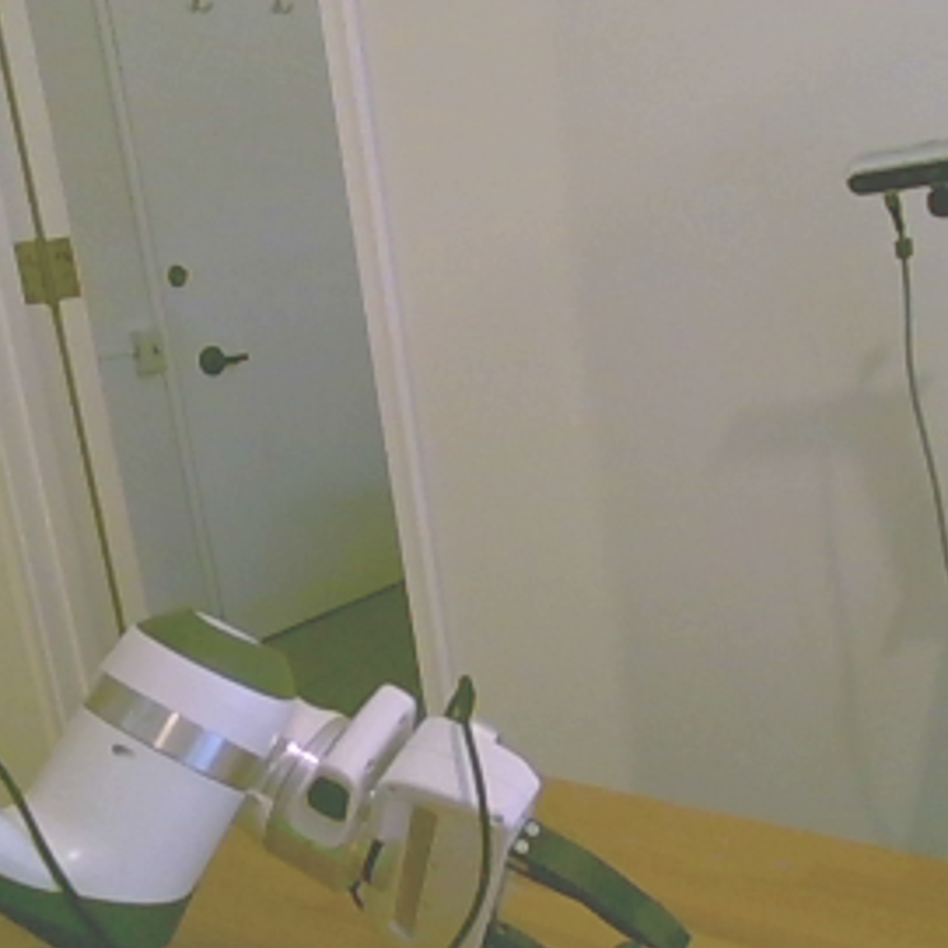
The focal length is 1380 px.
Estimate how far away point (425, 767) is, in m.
0.68
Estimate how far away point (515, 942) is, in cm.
77.6
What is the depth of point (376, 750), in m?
0.70
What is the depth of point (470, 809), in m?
0.68
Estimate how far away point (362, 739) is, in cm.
70.0
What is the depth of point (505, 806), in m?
0.67
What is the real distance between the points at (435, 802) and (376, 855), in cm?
6.7
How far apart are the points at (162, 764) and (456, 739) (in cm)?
14.5
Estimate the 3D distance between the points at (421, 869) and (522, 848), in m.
0.07
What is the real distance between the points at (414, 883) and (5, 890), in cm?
22.7
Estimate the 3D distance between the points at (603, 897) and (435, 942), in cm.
13.7
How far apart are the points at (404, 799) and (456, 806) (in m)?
0.04
